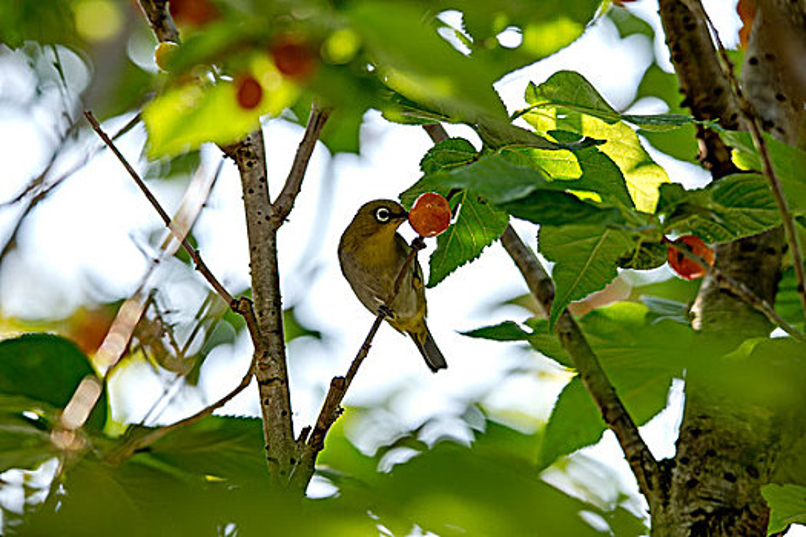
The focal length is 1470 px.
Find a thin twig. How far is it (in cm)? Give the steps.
Pixel: (579, 355)
Edges: (441, 125), (656, 490)
Apparent size = √((656 − 441)² + (490 − 125)²) = 424 px
Actual size ≈ 27.2 cm
Distance from the camera = focal length × actual size / apparent size = 1470 × 27.2 / 424 = 94.3 cm
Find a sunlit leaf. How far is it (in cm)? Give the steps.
Pixel: (211, 111)
Edges: (149, 132), (293, 85)
Apparent size = √((293 − 149)² + (132 − 85)²) = 151 px
Actual size ≈ 6.8 cm
Distance from the camera = focal length × actual size / apparent size = 1470 × 6.8 / 151 = 66.2 cm
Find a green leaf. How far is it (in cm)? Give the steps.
Pixel: (508, 186)
Edges: (421, 163), (622, 218)
Apparent size = √((622 − 421)² + (218 − 163)²) = 208 px
Actual size ≈ 9.8 cm
Distance from the camera = focal length × actual size / apparent size = 1470 × 9.8 / 208 = 69.3 cm
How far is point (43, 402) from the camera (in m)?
0.764
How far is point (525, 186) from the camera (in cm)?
68.2
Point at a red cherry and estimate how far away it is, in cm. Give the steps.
Pixel: (688, 264)
Edges: (670, 261), (714, 253)
Apparent size = √((714 − 670)² + (261 − 253)²) = 45 px
Actual size ≈ 3.0 cm
Distance from the camera = focal length × actual size / apparent size = 1470 × 3.0 / 45 = 98.0 cm
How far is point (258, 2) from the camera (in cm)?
62.2
